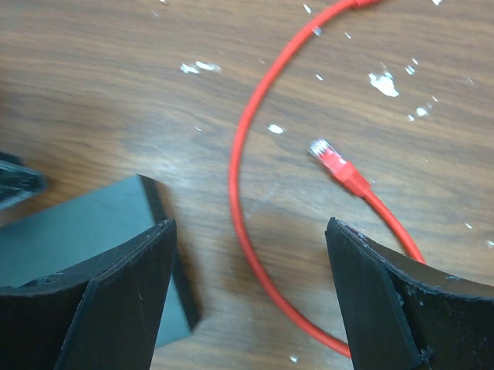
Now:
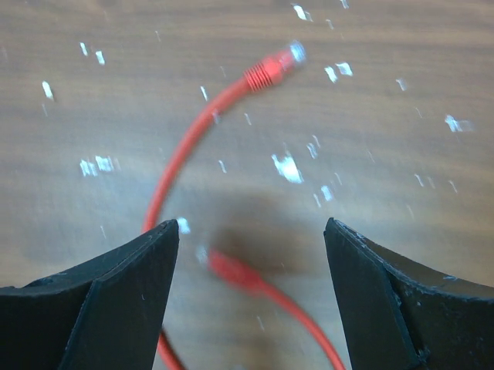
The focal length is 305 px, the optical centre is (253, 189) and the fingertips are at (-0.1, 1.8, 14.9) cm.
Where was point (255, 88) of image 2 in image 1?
[359, 8]
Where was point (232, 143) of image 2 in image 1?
[331, 59]
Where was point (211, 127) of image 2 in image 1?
[311, 41]
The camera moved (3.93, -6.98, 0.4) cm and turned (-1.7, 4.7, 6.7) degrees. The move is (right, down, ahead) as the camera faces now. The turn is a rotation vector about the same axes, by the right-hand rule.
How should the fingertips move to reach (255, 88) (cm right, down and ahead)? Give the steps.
Same point in image 1: (359, 8)
Lens distortion: small
Without the rotation = (359, 8) rotated by (1.7, -4.7, -6.7) degrees = (311, -10)
Shift in y = -10 − 88 = -98 px
Pixels from centre = -10 − 189 = -199 px
Depth = (focal length × move down − pixels from centre × move ahead) / shift = (305 × (-6.98) − (-199) × 0.4) / (-98) = (-2128.9 − (-79.6)) / (-98) = -2049.3 / (-98) = 20.9 cm
Right of the camera = (x − centre x) × depth / focal length = (255 − 253) × 20.9 / 305 = 0.1 cm
Down from the camera = (y − centre y) × depth / focal length = (88 − 189) × 20.9 / 305 = -6.9 cm
From the fingertips = (right, down, depth) − fingertips = (0.1, -6.9, 20.9) − (-0.1, 1.8, 14.9) = (0.2, -8.7, 6.0) cm
Is that point where the fingertips would close? no
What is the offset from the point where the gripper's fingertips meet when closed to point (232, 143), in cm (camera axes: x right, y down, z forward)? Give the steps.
Same point in image 1: (331, 59)
Lens distortion: small
Without the rotation = (331, 59) rotated by (1.7, -4.7, -6.7) degrees = (290, 43)
Shift in y = 43 − 143 = -100 px
Pixels from centre = 43 − 189 = -146 px
Depth = (focal length × move down − pixels from centre × move ahead) / shift = (305 × (-6.98) − (-146) × 0.4) / (-100) = (-2128.9 − (-58.4)) / (-100) = -2070.5 / (-100) = 20.7 cm
Right of the camera = (x − centre x) × depth / focal length = (232 − 253) × 20.7 / 305 = -1.4 cm
Down from the camera = (y − centre y) × depth / focal length = (143 − 189) × 20.7 / 305 = -3.1 cm
From the fingertips = (right, down, depth) − fingertips = (-1.4, -3.1, 20.7) − (-0.1, 1.8, 14.9) = (-1.3, -4.9, 5.8) cm
Is that point where the fingertips would close? no
